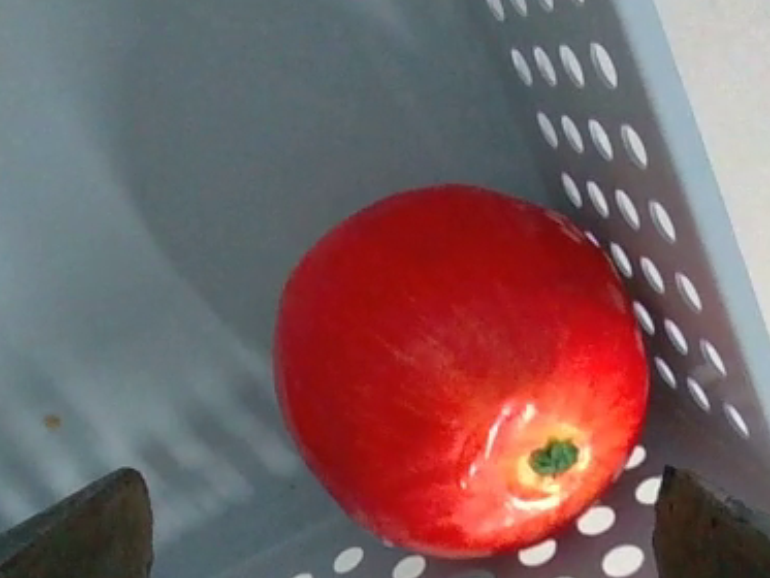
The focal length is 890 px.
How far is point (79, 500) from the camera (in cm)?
12.5
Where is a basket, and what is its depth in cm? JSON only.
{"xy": [680, 217], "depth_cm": 15.4}
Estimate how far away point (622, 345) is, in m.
0.176
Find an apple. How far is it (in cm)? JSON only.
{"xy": [463, 372], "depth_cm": 16.7}
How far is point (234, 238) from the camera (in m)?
0.220
